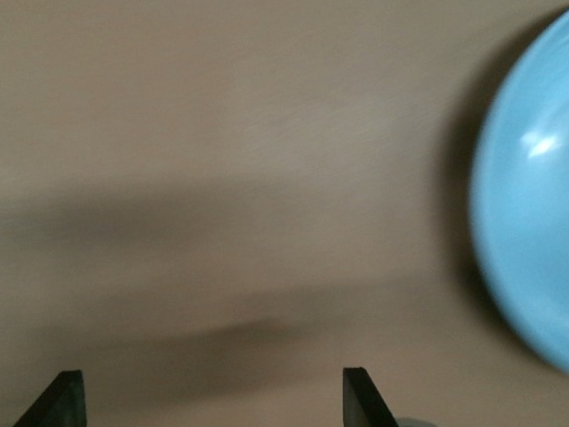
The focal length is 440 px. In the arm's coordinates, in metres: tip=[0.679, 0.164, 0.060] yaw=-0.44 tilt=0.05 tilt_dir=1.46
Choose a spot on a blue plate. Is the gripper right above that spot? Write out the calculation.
Blue plate: at (537, 190)
Where the gripper would land: (223, 322)
Error right in the picture ≈ 0.155 m
Error up in the picture ≈ 0.067 m
Picture right, in the arm's axes = (cos(yaw), sin(yaw)) = (cos(-0.44), sin(-0.44)) = (0.905, -0.426)
Picture up, in the arm's axes = (-sin(yaw), cos(yaw)) = (0.426, 0.905)
Move = error right * picture right + error up * picture up = 0.155 * (0.905, -0.426) + 0.067 * (0.426, 0.905) = (0.169, -0.005) m
New position = tip + move = (0.679, 0.164) + (0.169, -0.005) = (0.848, 0.159) m
Length of the move = sqrt(0.169^2 + (-0.005)^2) = 0.169 m
Lined up (within 0.02 m)? 0.169 >= 0.02, so no
